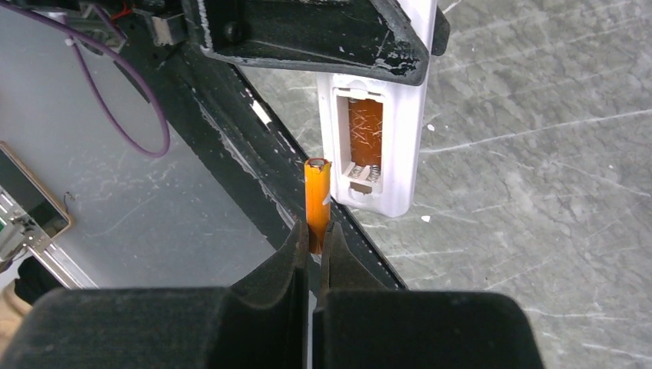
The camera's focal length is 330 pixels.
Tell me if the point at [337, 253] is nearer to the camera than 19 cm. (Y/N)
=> Y.
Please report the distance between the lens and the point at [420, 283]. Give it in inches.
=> 16.7 in.
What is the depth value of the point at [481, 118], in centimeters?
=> 33.1 cm.
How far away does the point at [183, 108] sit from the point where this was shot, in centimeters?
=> 41.3 cm.
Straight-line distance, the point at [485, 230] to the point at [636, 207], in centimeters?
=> 13.9 cm.
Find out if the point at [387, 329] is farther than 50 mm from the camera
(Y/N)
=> N.
